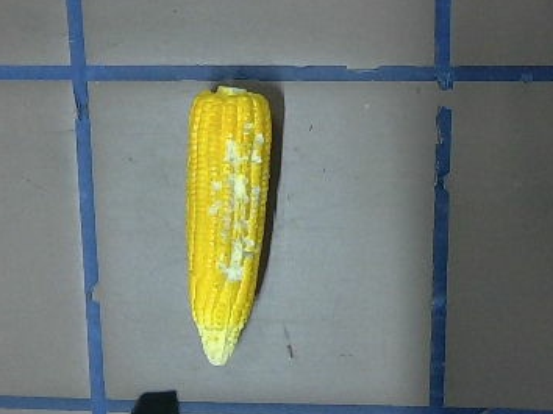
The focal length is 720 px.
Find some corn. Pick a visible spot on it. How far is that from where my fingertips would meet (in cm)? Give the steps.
Where the fingertips would meet: at (394, 405), depth ~ 16.0 cm
Corn: at (231, 119), depth ~ 43.7 cm
Ahead = object depth - fingertip depth = 43.7 - 16.0 = 27.7 cm
Right of the fingertips ~ -7.8 cm
Down from the fingertips ~ -7.2 cm
Distance = sqrt(ahead**2 + right**2 + down**2) = sqrt(27.7**2 + (-7.8)**2 + (-7.2)**2) = 29.7 cm
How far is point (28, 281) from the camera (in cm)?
50.6
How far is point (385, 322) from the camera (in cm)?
49.9
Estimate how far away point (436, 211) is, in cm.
48.3
